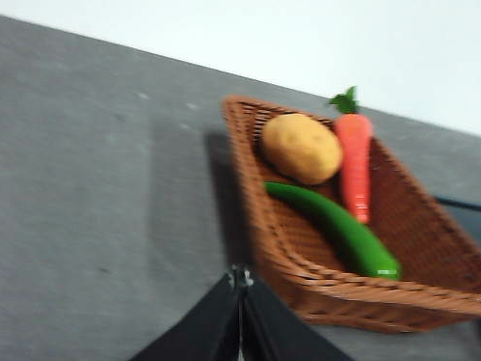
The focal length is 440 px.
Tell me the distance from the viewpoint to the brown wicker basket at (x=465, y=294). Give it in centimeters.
roughly 28.8 centimeters

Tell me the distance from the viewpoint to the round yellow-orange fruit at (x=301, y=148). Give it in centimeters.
roughly 43.3 centimeters

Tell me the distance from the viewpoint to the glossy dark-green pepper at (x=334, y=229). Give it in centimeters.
roughly 36.9 centimeters

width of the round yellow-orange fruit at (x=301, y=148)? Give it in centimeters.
roughly 6.4 centimeters

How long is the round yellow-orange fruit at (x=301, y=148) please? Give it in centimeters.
roughly 9.2 centimeters

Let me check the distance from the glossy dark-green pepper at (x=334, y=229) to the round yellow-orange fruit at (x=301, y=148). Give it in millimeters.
roughly 100 millimeters

